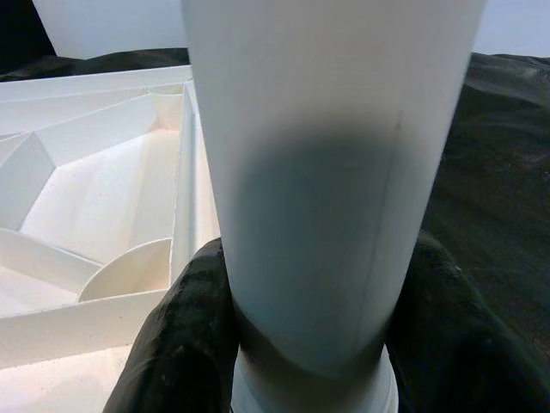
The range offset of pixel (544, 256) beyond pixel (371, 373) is 12 centimeters.
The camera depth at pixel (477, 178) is 26 centimeters.
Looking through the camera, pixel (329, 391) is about 7 centimeters away.
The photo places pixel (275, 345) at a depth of 6 centimeters.
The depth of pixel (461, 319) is 6 centimeters.
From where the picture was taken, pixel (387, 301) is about 6 centimeters away.
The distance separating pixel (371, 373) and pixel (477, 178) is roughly 23 centimeters.
